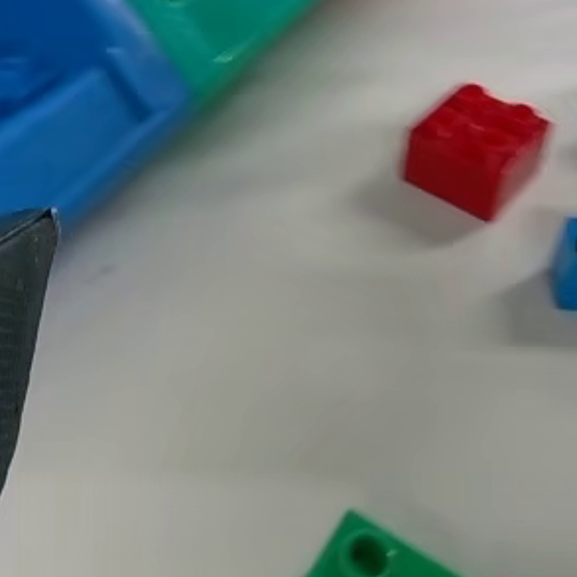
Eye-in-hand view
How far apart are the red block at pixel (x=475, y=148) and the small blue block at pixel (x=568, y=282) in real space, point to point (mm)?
45 mm

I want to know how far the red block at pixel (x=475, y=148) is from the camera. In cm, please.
22.1 cm

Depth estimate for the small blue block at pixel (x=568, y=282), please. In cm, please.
20.0 cm

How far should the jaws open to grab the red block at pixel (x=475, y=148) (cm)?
3.6 cm

